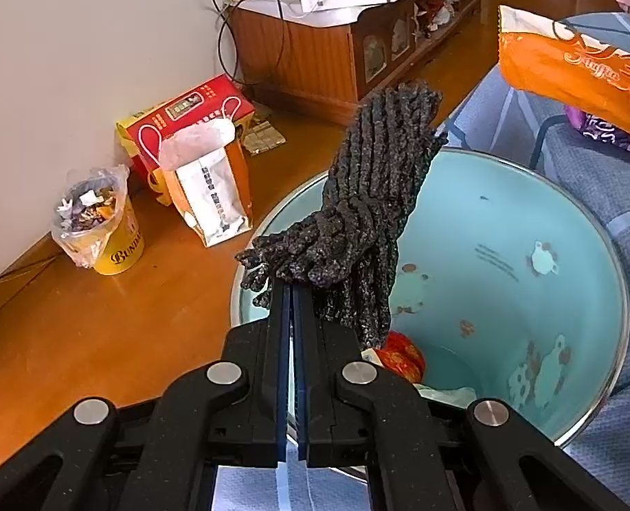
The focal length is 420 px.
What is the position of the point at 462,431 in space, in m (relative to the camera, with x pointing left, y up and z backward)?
(-0.028, -0.034, -0.073)

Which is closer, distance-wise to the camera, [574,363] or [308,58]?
[574,363]

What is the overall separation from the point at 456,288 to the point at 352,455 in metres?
0.317

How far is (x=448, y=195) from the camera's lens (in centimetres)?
30.4

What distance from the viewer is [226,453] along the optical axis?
7.0cm

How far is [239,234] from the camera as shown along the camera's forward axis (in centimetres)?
108.4

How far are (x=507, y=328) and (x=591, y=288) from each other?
12.4cm

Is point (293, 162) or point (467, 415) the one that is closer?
point (467, 415)

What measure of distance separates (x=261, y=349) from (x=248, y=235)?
1.002 m

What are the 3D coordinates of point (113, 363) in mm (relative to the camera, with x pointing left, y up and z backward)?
(450, -262, -870)

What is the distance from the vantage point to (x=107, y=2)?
2.968 feet

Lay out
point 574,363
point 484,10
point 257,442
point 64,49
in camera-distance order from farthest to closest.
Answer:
point 484,10 > point 64,49 > point 574,363 > point 257,442

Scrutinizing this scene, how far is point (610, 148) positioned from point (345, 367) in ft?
0.903

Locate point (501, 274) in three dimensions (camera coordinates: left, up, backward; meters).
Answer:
(-0.150, -0.020, -0.321)

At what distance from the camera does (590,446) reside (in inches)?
7.27

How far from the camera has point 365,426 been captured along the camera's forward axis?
0.074 metres

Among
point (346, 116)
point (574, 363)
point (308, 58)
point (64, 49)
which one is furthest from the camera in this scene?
point (346, 116)

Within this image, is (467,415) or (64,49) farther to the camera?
(64,49)

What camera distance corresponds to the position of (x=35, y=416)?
0.782 metres

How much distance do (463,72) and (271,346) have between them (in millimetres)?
1701

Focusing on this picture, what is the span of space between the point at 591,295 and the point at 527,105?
17.6cm

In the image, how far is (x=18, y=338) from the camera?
914 millimetres

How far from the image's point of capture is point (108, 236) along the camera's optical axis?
36.44 inches
